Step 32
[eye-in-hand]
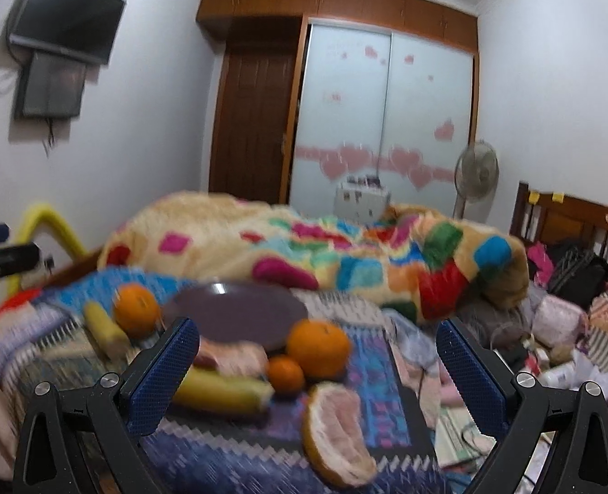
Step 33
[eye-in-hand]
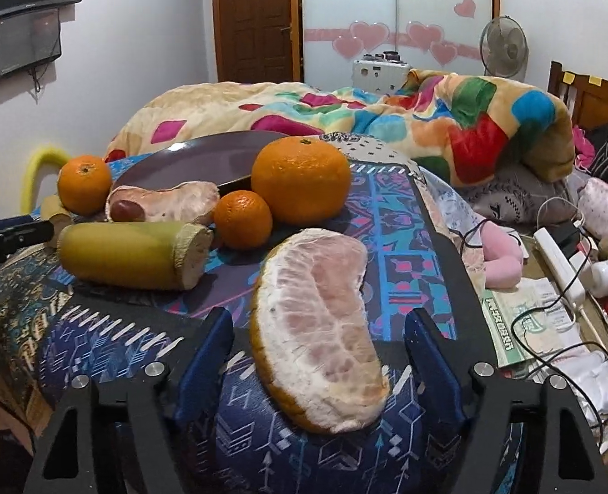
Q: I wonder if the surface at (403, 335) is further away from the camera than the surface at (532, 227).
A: No
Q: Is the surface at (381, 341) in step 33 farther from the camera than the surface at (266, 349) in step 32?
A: No
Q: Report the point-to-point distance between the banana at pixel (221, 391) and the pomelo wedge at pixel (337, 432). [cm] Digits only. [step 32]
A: 9.7
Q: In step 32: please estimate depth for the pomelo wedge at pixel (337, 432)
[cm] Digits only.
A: 18.2
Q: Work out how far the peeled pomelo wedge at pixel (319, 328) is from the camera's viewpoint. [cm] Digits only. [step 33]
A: 10.2
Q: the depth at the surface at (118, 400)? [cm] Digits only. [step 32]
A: 6.1
